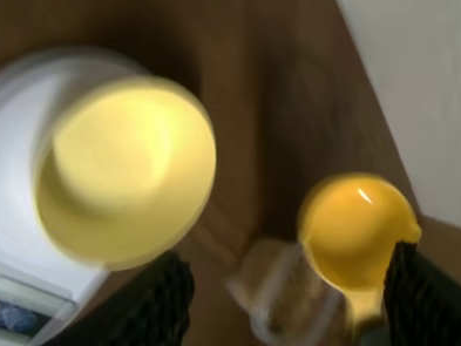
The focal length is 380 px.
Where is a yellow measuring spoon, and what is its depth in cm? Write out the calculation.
Location: (358, 218)
Edges: (317, 272), (413, 212)
Span in pixels = √((413 - 317)² + (272 - 212)²) = 113 px
Actual span ≈ 6.4 cm
Distance = focal length · actual span / span in pixels = 380 · 6.4 / 113 = 21.5 cm
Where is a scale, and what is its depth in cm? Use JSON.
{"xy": [0, 289], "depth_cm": 25.2}
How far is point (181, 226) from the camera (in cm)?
27.7
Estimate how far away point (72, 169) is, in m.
0.25
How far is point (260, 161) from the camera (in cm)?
45.7
